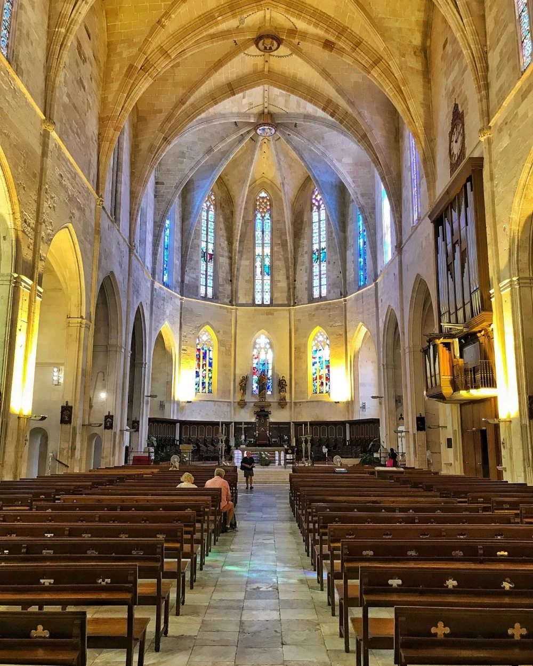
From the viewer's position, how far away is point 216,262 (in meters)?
35.8

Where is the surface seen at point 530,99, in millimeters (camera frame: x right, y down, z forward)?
(5927, -5245, 12781)

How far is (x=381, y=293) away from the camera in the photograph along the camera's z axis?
2827 cm

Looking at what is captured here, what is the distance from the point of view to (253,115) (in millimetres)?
30359

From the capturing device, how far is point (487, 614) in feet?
9.43

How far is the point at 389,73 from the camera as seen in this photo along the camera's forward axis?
20594mm

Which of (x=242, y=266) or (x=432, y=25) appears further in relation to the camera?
(x=242, y=266)

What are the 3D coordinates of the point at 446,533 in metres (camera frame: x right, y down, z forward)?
(1.76, 1.97, 5.58)

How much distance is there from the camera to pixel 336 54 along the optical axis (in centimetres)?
2181

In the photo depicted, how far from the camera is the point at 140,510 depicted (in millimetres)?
7320

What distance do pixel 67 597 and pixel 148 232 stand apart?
2643cm

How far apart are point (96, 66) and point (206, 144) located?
1112cm

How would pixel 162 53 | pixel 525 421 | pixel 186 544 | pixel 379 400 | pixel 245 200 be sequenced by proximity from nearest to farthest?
pixel 186 544 < pixel 525 421 < pixel 162 53 < pixel 379 400 < pixel 245 200

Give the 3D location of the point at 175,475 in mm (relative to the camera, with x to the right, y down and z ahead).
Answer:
(-2184, 3407, 13609)

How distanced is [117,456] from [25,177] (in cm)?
1184

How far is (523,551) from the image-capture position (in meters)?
4.87

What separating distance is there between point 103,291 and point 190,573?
17.1 metres

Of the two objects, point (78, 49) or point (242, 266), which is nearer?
point (78, 49)

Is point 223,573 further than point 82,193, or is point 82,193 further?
point 82,193

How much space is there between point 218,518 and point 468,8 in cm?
1496

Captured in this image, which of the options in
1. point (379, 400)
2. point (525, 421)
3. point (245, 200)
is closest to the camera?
point (525, 421)

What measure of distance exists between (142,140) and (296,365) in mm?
16369

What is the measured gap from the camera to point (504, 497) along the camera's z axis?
29.3ft
